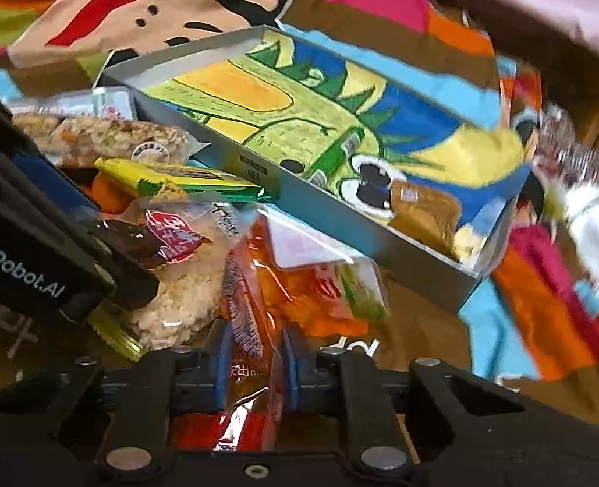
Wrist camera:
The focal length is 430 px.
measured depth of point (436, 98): 491 mm.
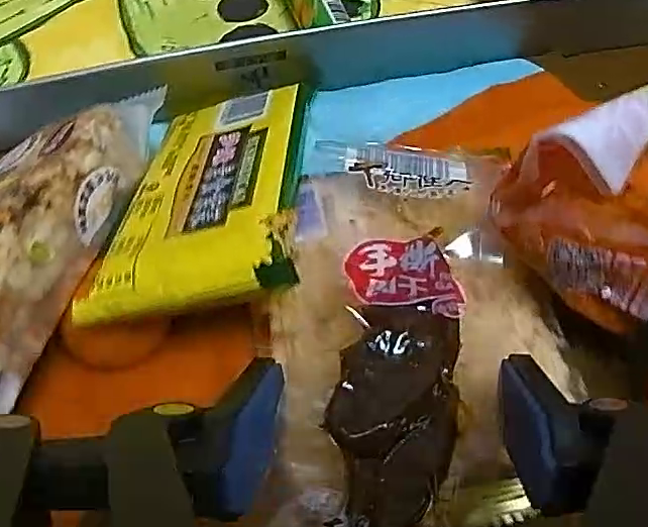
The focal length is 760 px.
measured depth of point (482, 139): 230 mm.
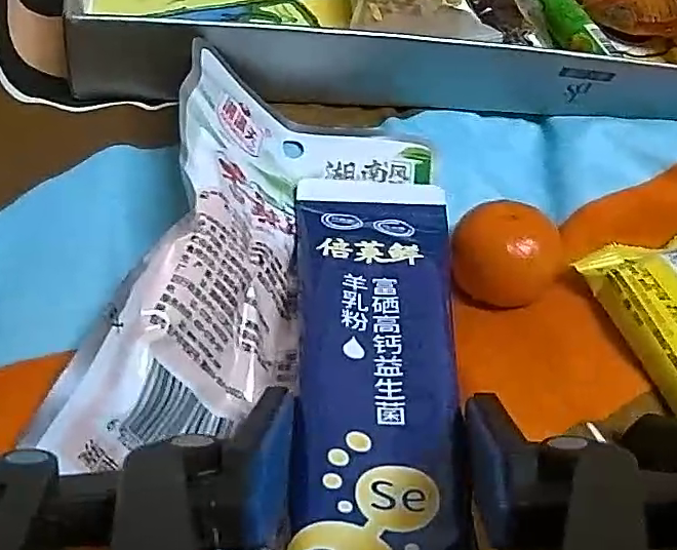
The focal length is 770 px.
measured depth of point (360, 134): 249 mm.
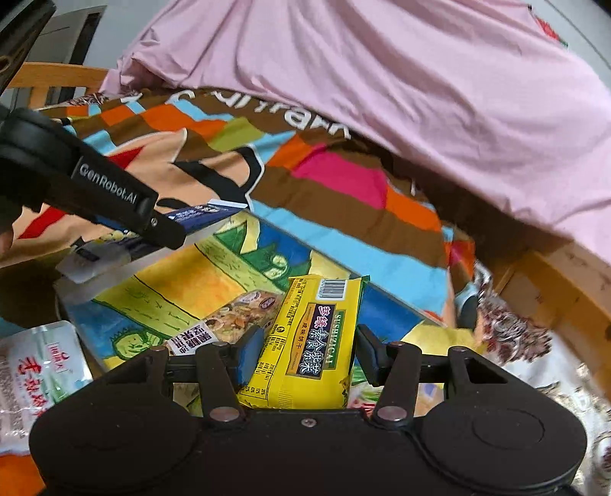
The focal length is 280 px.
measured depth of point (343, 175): 429 mm.
